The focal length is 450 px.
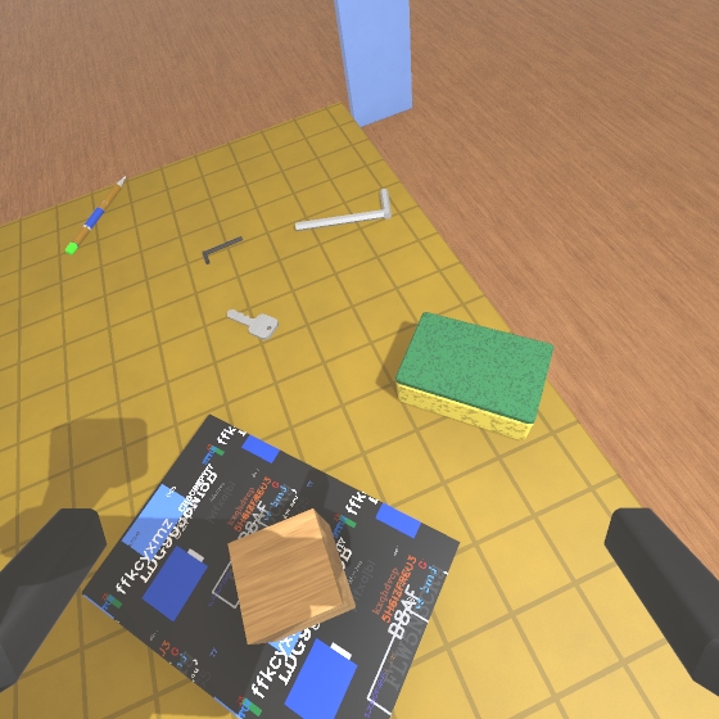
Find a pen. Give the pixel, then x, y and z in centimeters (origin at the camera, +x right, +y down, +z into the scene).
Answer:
(94, 217), at (-26.6, -14.2, 45.4)

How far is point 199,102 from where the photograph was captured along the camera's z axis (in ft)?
6.129

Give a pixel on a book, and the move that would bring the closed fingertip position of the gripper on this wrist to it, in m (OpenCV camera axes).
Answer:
(198, 600), offset (-0.092, 0.106, 0.175)

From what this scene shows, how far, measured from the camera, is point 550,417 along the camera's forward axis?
0.971 ft

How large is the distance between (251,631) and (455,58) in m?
2.098

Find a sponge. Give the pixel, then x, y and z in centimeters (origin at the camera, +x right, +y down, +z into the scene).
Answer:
[474,374], at (7.1, 0.9, 28.1)

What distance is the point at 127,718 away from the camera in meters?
0.242

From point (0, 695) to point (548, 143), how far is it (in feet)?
5.595

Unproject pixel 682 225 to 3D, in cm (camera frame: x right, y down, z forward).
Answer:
(87.4, -36.3, 122.4)

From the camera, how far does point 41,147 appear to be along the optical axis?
185.0 centimetres

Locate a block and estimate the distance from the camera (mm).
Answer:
[289,578], 216 mm

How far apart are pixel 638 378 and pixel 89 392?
1074 millimetres

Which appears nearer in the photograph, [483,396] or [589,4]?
[483,396]

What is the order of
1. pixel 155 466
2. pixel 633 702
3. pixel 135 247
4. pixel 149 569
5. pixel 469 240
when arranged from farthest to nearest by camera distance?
pixel 469 240 → pixel 135 247 → pixel 155 466 → pixel 149 569 → pixel 633 702

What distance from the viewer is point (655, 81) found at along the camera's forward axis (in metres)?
1.551

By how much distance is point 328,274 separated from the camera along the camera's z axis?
1.260 ft

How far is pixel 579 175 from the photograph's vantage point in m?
1.370

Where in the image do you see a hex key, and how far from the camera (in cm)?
(351, 217), 40.6 cm

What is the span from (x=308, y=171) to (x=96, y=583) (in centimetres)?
38.9

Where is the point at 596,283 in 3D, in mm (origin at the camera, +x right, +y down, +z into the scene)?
(610, -197, 1165)

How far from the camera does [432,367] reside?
288 mm
